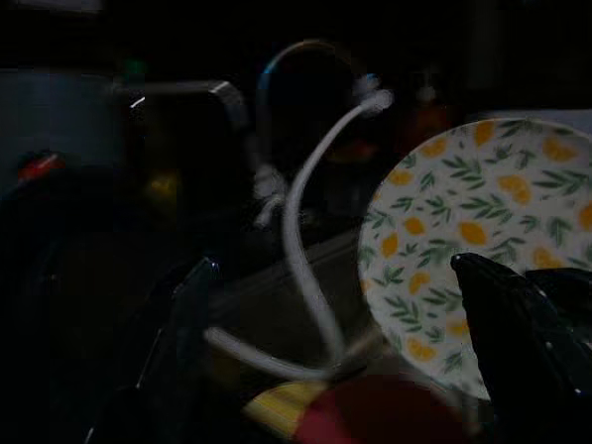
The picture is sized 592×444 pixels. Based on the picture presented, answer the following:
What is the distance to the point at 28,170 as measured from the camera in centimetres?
31.3

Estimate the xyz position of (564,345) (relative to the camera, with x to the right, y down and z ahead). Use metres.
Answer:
(0.046, 0.021, 0.068)

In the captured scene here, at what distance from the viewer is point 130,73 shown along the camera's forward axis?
1.498 ft

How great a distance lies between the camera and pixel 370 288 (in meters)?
0.304

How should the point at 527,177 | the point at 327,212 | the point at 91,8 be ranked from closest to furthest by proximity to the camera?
the point at 527,177 < the point at 91,8 < the point at 327,212

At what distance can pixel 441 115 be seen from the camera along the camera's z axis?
30.74 inches

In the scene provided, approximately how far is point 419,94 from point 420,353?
624 millimetres

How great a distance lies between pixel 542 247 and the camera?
0.266m

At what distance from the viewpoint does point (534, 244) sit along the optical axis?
26.9 cm

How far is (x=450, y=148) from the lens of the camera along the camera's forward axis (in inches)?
11.44

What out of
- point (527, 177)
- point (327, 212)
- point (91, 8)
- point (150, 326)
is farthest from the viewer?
point (327, 212)

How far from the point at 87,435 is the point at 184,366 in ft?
0.078

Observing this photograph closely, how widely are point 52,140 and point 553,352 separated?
0.355 m

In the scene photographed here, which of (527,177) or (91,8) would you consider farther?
(91,8)

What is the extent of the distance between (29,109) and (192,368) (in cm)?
30.7

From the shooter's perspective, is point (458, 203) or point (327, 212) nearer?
point (458, 203)

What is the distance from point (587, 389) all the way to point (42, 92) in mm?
367

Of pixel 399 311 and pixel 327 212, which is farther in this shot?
pixel 327 212

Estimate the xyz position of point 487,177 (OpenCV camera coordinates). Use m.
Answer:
(0.138, -0.032, 0.286)

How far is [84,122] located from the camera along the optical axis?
0.336 metres

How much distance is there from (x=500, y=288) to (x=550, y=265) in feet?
0.713

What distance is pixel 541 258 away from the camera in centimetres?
26.5

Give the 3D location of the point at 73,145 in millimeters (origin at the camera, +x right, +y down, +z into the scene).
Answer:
(-180, -62, 332)
